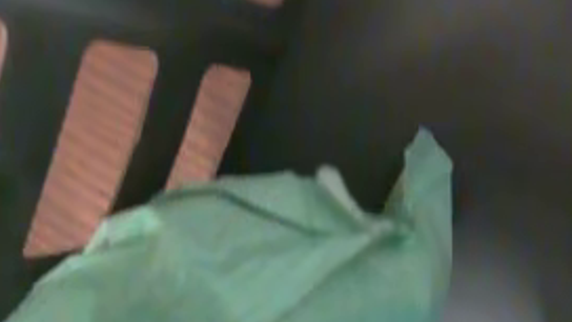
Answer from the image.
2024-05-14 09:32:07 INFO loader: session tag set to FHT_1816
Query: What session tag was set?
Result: FHT_1816
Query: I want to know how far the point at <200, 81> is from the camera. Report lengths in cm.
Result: The point at <200, 81> sits about 9.5 centimetres away.
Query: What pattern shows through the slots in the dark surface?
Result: Fine stripes or lines
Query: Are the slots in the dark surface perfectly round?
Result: No, they're elongated with rounded corners
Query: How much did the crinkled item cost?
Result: Can't tell from the photo
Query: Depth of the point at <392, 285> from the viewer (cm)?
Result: Somewhere near 8.8 centimetres.
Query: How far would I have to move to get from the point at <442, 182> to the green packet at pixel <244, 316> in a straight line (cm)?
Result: That's roughly 4.2 centimetres.
